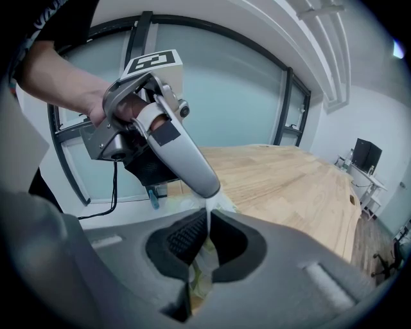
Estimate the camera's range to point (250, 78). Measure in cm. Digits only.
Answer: 81.8
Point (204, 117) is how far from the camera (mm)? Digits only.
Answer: 865
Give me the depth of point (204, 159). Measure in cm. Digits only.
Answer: 9.9
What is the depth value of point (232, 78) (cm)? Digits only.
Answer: 76.6
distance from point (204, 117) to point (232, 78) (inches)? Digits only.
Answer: 19.8
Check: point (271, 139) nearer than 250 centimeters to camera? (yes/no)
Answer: Yes.
